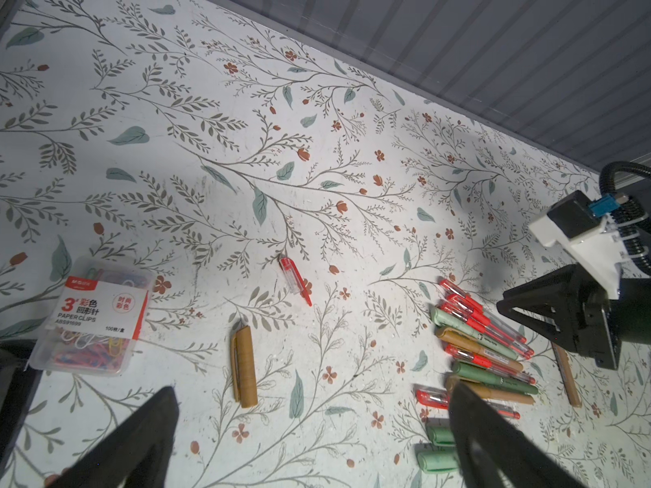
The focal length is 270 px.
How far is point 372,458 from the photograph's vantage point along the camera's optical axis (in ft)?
0.820

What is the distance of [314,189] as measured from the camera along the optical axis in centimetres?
31.6

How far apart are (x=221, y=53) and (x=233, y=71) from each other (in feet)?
0.085

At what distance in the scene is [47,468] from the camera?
0.523 feet

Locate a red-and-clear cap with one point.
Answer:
[294, 279]

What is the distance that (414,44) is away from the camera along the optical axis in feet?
1.464

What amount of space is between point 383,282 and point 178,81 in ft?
0.993

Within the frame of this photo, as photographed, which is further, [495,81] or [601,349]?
[495,81]

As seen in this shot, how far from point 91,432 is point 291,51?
16.85 inches

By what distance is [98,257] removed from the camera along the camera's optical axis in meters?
0.204

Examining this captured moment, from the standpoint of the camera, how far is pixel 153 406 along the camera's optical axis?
3.15 inches

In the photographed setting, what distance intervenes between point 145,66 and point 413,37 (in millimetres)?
385

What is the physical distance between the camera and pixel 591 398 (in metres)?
0.415

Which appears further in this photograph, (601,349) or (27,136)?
(601,349)

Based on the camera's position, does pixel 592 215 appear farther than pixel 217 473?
Yes

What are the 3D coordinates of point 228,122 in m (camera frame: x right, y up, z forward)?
(-0.107, 0.124, 0.292)

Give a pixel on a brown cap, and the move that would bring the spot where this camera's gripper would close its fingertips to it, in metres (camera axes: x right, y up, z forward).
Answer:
(245, 368), offset (-0.059, -0.043, 0.122)

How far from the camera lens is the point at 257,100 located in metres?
0.319

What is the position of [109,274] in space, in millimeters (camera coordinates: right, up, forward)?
(-154, -20, 186)
